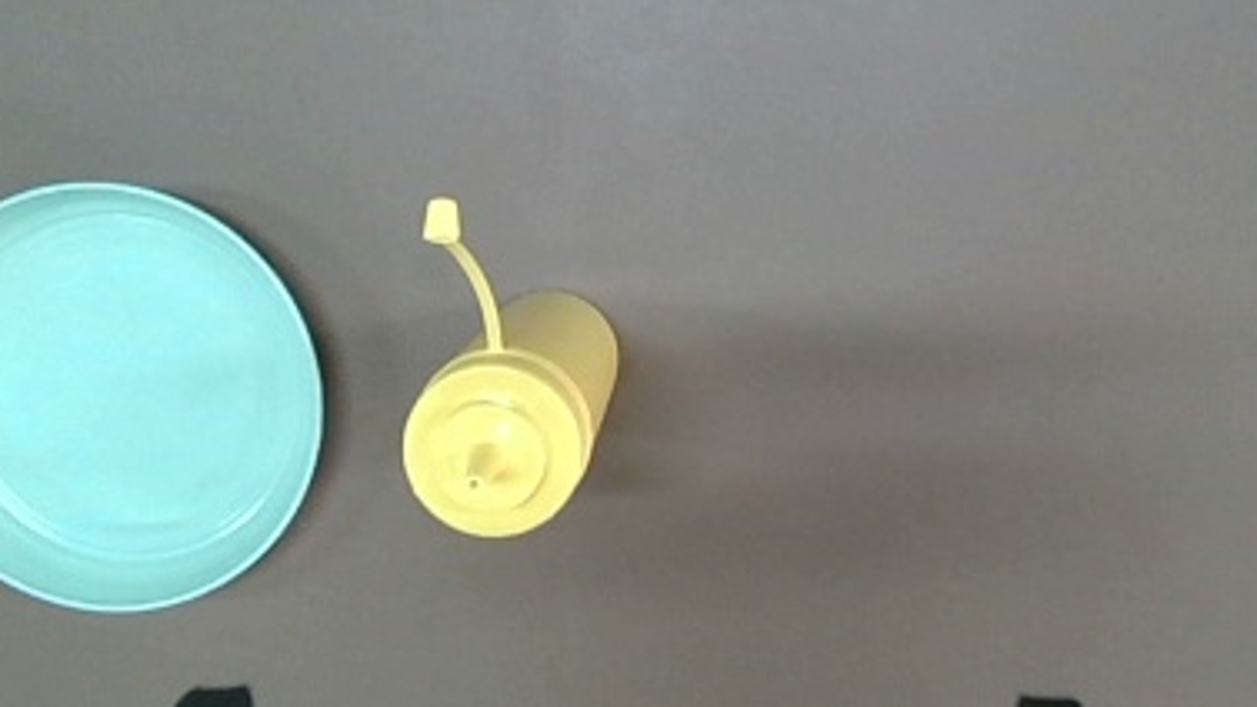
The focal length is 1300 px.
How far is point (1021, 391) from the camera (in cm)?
60.0
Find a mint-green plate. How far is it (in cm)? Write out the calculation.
Position in the image: (105, 385)
Edge pixels: (103, 185), (103, 608)
Size in pixels = 608 − 185 = 423 px
Actual size ≈ 19.6 cm
Distance from the camera = focal length × actual size ÷ size in pixels = 1300 × 19.6 ÷ 423 = 60.2 cm
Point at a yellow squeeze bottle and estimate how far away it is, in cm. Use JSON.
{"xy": [505, 421], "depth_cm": 43.1}
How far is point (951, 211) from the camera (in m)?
0.591
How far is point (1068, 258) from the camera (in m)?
0.593
